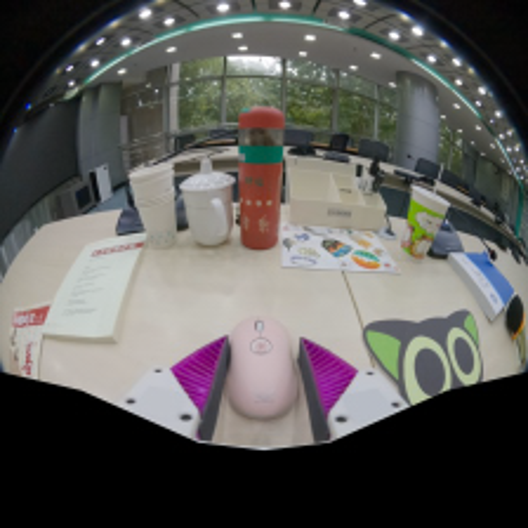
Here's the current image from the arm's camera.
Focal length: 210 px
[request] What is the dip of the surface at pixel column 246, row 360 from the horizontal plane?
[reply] 16 degrees
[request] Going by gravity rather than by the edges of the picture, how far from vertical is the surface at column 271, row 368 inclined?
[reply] 79 degrees
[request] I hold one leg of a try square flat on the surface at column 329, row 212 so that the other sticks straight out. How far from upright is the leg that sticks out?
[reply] 86 degrees
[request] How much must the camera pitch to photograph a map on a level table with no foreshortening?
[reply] 53 degrees
